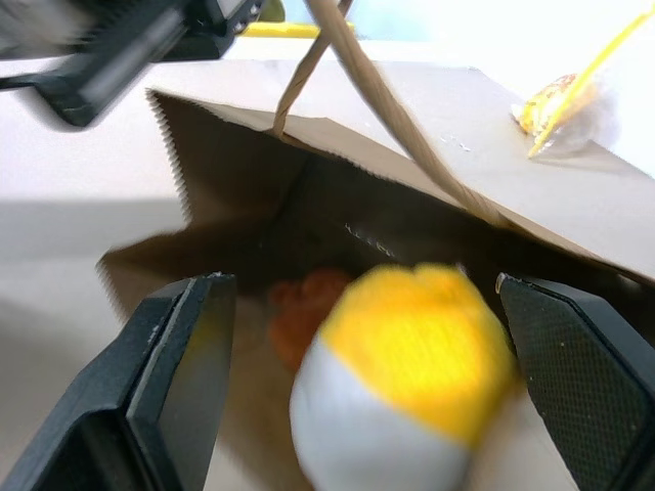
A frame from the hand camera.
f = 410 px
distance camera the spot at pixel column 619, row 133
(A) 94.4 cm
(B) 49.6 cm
(B) 49.6 cm
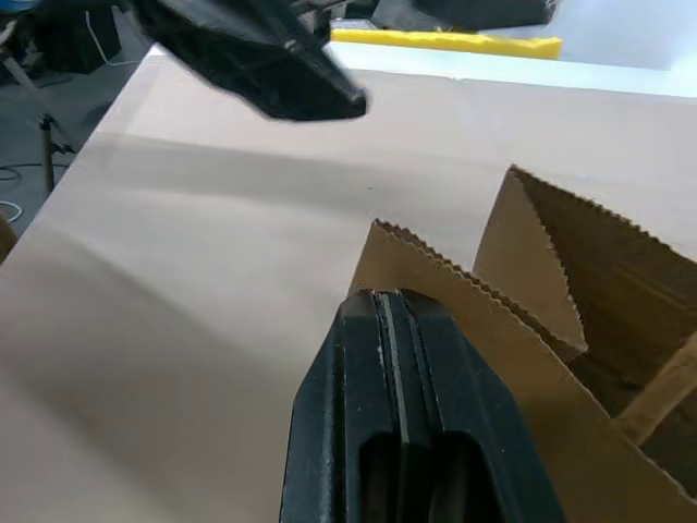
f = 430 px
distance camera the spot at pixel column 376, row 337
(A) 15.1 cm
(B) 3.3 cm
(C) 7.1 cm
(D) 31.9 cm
(C) 7.1 cm
